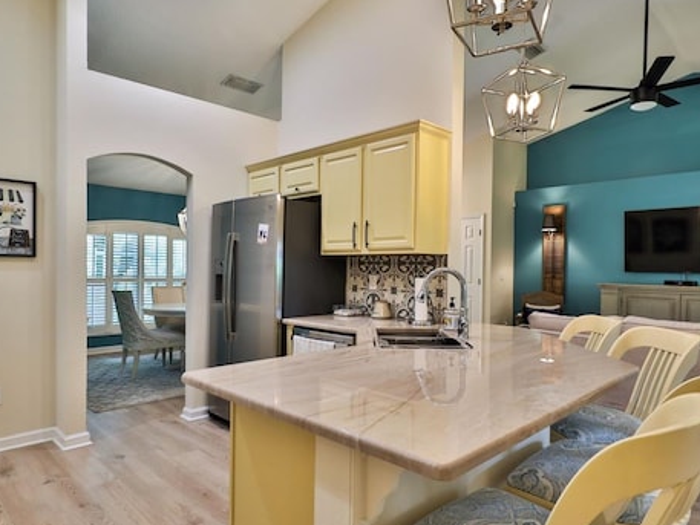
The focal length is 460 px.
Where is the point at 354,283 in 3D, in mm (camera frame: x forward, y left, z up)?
(3897, -42, -184)

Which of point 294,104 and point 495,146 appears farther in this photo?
point 495,146

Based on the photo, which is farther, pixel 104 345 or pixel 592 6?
pixel 104 345

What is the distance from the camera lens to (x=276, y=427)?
126cm

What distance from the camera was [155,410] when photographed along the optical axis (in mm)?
4056

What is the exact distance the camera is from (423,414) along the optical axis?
1.01 metres

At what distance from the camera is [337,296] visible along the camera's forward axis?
3.87 m

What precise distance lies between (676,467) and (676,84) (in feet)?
14.8

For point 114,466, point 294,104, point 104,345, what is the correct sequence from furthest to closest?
point 104,345
point 294,104
point 114,466

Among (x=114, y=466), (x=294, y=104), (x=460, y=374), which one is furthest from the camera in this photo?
(x=294, y=104)

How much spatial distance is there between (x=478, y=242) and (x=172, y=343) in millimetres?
4673

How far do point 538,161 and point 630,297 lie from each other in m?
2.87

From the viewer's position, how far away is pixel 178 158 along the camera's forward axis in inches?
151

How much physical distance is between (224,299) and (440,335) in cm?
212

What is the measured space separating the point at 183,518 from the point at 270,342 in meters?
1.35

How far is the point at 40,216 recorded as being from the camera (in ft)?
11.1

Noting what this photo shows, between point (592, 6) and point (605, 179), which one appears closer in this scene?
point (592, 6)

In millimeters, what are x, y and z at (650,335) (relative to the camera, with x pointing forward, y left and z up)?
(1993, -1322, -324)

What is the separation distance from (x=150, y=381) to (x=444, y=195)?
380 cm

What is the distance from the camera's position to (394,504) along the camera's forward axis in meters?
1.13

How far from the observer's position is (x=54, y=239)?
3.42m

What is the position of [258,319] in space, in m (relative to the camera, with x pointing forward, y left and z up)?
(3.53, 0.70, -0.44)

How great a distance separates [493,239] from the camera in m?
7.44
